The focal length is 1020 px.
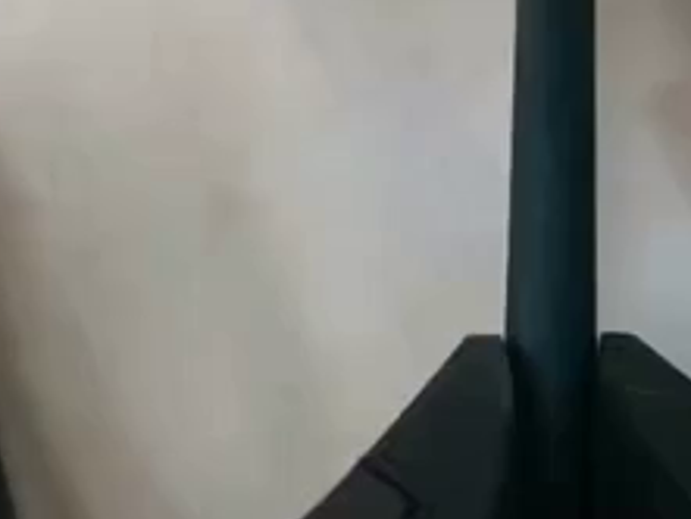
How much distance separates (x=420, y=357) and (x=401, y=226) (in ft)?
0.061

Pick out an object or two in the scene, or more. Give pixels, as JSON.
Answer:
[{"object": "thin black pen", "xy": [551, 4]}]

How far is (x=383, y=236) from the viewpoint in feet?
0.474

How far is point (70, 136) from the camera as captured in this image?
6.48 inches

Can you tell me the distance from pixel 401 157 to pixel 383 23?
0.021 metres

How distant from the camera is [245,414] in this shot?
14.8 centimetres

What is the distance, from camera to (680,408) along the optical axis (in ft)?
0.275

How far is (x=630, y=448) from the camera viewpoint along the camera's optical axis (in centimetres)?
8.4

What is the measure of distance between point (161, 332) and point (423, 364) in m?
0.041

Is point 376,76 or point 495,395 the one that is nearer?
point 495,395

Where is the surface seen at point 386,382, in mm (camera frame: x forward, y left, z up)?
(142, -6, -17)

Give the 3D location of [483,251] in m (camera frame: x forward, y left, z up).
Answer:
(0.139, -0.019, 0.001)

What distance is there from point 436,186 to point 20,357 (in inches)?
2.75

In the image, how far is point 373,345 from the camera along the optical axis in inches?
5.62

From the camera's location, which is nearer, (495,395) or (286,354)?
(495,395)

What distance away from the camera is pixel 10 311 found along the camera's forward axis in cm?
16.4

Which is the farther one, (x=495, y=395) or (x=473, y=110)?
(x=473, y=110)

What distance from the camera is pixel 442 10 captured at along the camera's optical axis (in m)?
0.146
